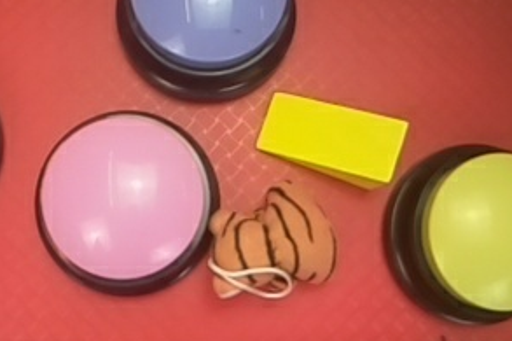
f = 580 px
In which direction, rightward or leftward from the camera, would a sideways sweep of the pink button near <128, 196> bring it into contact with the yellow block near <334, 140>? Rightward
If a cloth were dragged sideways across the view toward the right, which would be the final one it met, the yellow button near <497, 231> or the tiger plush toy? The yellow button
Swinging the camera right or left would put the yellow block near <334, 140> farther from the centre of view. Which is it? Left
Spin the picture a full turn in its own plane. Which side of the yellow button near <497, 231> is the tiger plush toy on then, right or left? Left
